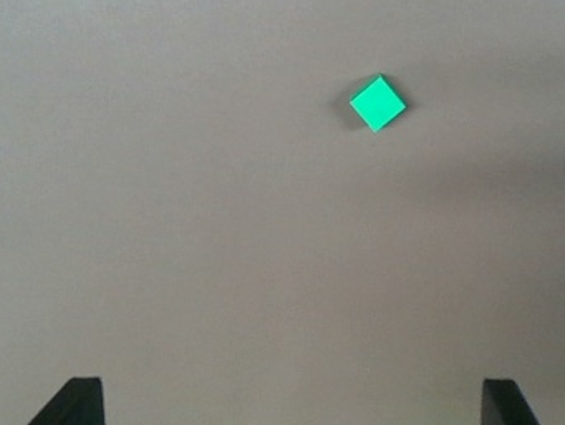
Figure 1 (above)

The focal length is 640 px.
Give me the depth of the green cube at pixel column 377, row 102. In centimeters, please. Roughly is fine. 54 centimeters.
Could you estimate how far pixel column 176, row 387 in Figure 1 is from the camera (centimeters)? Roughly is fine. 69 centimeters.
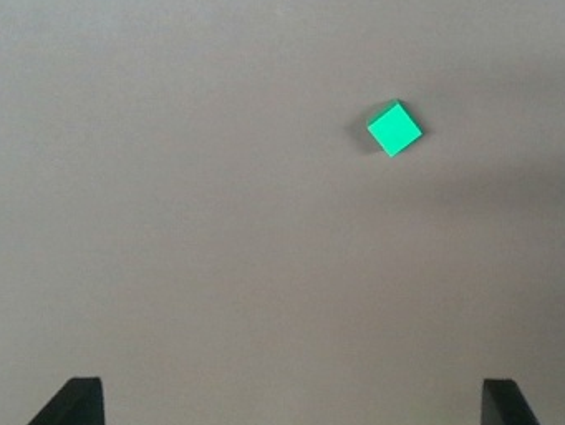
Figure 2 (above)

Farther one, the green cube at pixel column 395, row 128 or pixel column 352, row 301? Pixel column 352, row 301.
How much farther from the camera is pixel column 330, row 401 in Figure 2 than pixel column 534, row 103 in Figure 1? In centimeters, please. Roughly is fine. 12 centimeters.
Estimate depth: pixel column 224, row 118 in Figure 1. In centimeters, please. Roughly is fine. 60 centimeters.
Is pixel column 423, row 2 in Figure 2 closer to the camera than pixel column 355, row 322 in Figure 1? Yep.
